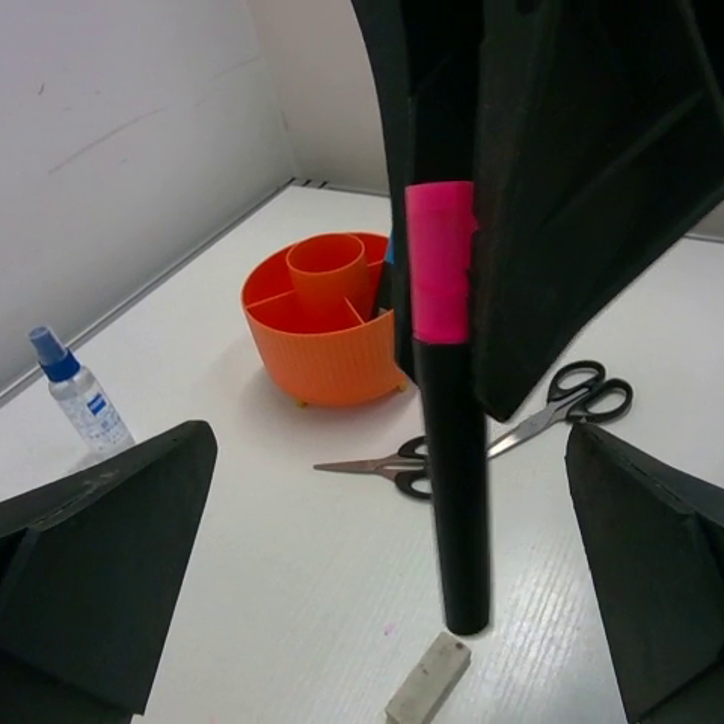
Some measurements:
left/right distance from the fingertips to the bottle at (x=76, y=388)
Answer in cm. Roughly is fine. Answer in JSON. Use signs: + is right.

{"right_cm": -24}

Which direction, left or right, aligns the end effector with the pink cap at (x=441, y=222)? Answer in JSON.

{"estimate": "right"}

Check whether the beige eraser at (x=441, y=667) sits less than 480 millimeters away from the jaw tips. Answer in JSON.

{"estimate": true}

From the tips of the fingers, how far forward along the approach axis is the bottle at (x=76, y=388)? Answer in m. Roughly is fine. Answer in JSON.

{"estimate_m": 0.18}

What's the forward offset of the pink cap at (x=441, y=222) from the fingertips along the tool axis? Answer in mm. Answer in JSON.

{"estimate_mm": 15}

